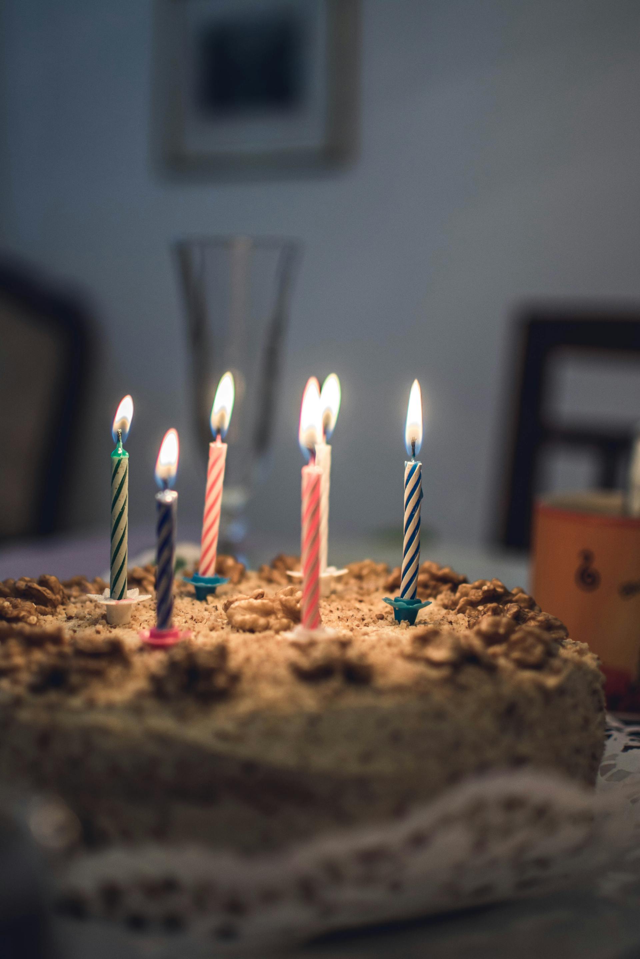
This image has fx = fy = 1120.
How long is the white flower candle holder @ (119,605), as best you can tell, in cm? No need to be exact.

approximately 2 cm

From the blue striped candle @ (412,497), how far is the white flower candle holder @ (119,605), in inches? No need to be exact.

approximately 4 in

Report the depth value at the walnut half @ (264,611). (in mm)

approximately 371 mm

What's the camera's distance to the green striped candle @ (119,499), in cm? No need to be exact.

approximately 36 cm

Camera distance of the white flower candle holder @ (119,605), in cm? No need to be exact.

approximately 37 cm

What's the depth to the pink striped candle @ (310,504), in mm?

approximately 337 mm

